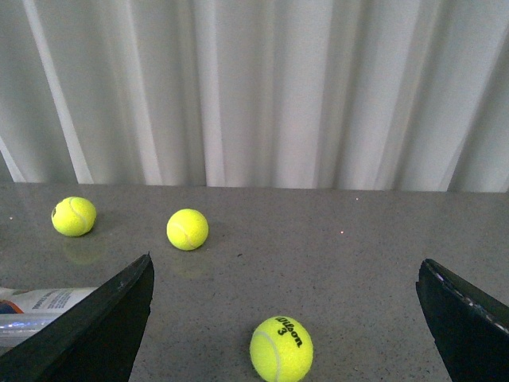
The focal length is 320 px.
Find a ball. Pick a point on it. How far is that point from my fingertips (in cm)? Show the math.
Where the fingertips would meet: pixel (279, 266), depth ≈ 10.0 cm
Ball: pixel (281, 345), depth ≈ 30.9 cm
Ahead = object depth - fingertip depth = 30.9 - 10.0 = 20.9 cm
Right of the fingertips ≈ 1.9 cm
Down from the fingertips ≈ 12.5 cm
Straight-line distance = √(ahead² + right² + down²) = √(20.9² + 1.9² + 12.5²) = 24.4 cm
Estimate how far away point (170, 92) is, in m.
0.62
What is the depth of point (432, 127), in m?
0.66
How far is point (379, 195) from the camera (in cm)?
69.4
